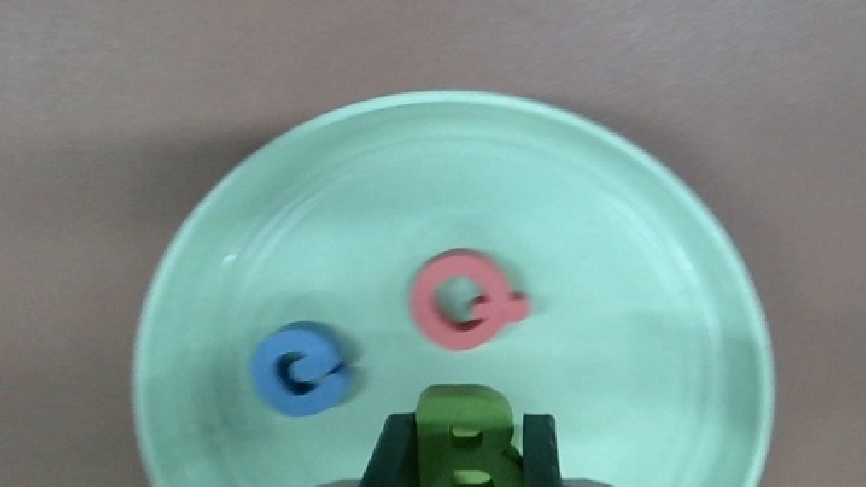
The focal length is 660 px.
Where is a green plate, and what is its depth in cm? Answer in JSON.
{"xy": [643, 347], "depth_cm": 22.2}
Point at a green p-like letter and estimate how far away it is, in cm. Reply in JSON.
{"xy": [468, 462], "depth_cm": 14.9}
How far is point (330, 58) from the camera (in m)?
0.21
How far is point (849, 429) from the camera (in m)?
0.23
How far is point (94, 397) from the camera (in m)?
0.23
